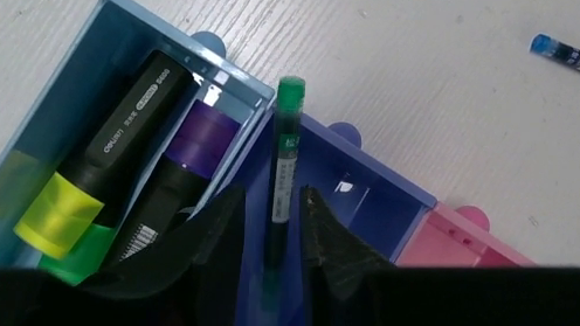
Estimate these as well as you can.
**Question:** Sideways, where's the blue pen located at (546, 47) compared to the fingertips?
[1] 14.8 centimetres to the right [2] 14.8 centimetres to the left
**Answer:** [1]

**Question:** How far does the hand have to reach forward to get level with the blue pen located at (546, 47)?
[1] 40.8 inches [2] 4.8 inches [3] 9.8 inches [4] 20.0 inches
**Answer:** [2]

